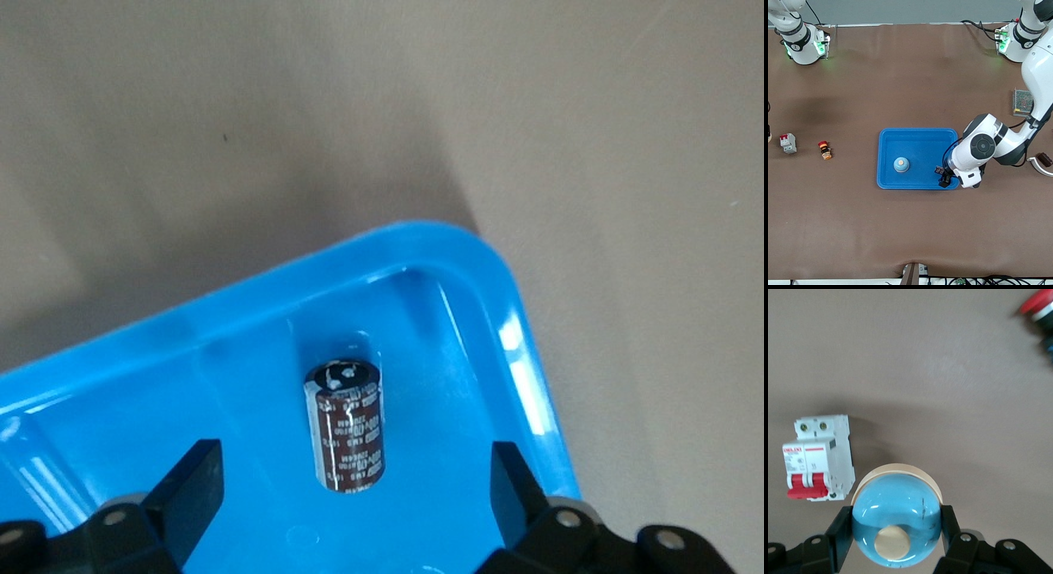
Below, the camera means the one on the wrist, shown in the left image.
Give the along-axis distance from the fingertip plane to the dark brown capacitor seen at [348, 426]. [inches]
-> 0.4 inches
